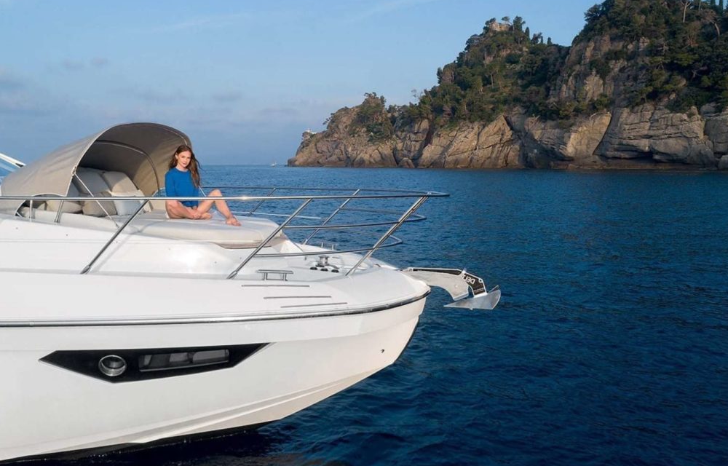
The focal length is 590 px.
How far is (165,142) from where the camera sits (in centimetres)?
619

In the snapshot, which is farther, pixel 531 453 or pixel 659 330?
pixel 659 330

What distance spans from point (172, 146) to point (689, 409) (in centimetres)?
612

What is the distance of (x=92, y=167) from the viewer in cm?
617

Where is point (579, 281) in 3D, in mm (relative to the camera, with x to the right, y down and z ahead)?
(4566, 1026, 12775)

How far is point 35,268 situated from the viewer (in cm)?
433

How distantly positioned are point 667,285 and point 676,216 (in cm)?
1418

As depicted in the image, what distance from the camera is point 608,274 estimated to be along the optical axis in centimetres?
1355

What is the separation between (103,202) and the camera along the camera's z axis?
599 centimetres

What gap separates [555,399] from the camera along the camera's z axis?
6.62 m

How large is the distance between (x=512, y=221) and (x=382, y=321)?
20.2 meters

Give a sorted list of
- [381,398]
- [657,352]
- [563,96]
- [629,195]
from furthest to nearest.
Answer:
[563,96], [629,195], [657,352], [381,398]

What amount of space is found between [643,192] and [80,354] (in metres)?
38.6

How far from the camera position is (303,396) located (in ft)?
15.1

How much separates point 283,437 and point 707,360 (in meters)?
5.68

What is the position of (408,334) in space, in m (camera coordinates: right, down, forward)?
(0.38, 0.86, 5.07)

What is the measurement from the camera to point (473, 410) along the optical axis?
639 cm

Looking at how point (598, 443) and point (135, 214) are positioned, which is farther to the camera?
point (598, 443)

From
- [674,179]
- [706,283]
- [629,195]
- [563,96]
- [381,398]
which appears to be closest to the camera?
[381,398]

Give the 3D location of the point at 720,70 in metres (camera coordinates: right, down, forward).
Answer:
(36.90, -16.81, 62.87)

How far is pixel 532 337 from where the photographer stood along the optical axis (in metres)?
8.90

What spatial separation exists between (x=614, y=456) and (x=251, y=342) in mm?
3453

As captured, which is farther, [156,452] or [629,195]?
[629,195]
